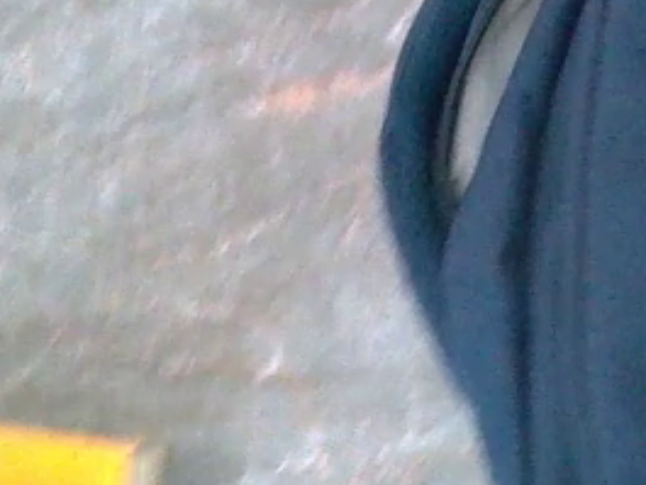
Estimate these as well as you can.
[INFO] further back: the surface at (530, 203) or the surface at (313, 291): surface at (313, 291)
[INFO] the surface at (561, 101) or the surface at (357, 383) farther away: surface at (357, 383)
[INFO] measured distance the surface at (357, 383) to the surface at (362, 313) (m): 0.024
[INFO] the surface at (313, 376) z-depth (m): 0.331
[INFO] the surface at (362, 313) distance from viewpoint (m): 0.326
